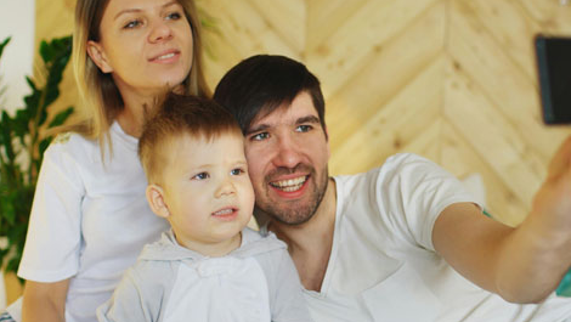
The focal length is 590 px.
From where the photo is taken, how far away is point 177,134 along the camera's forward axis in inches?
44.6

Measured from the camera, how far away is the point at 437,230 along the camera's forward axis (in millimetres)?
1088

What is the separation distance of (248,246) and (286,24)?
1627 mm

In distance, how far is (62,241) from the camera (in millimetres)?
1439

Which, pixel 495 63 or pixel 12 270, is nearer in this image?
pixel 12 270

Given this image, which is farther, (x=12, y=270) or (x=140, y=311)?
(x=12, y=270)

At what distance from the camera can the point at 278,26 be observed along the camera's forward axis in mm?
2615

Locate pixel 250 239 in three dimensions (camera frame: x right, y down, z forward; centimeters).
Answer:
(-7, 16, 121)

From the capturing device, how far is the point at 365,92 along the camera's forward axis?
8.74ft

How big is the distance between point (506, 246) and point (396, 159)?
1.68 feet

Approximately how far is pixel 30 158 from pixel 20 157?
1.06 feet

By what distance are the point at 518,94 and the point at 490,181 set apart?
42 centimetres

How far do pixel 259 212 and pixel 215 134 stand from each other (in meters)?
0.37

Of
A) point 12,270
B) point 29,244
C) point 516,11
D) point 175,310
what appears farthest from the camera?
point 516,11

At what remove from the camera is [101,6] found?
158 cm

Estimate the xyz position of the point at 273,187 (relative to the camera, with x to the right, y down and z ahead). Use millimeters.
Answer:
(-25, 59, 1302)

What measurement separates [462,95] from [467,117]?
10 cm

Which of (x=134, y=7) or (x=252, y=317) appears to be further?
(x=134, y=7)

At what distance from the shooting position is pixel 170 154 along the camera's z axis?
1137mm

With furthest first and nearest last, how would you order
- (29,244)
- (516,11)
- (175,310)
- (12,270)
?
(516,11) > (12,270) > (29,244) > (175,310)

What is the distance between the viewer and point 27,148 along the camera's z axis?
2.31 m

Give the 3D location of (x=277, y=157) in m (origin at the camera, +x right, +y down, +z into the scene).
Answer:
(-0.02, -0.01, 1.30)

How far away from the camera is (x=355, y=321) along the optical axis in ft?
4.06
